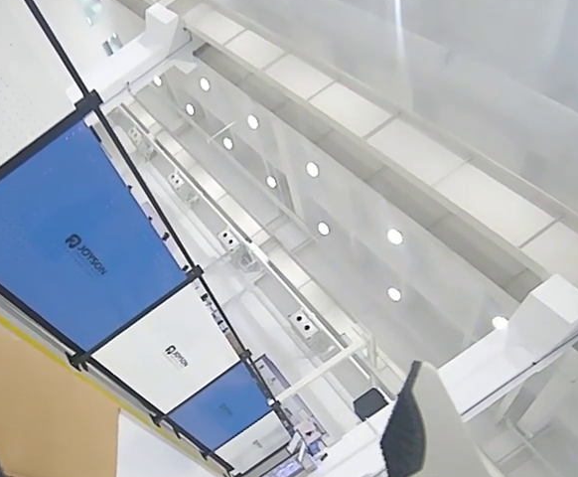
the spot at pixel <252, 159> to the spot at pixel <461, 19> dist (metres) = 4.171
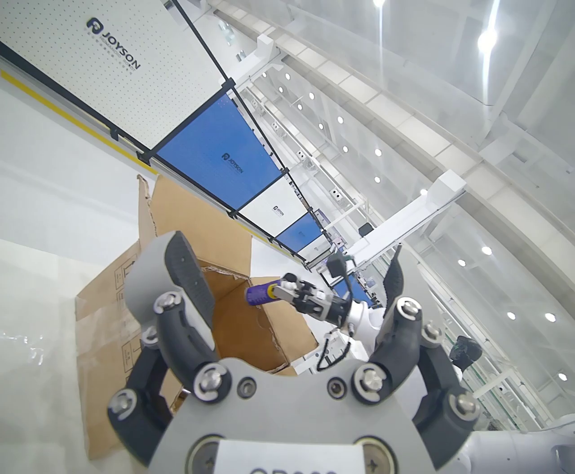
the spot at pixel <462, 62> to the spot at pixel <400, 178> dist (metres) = 3.590
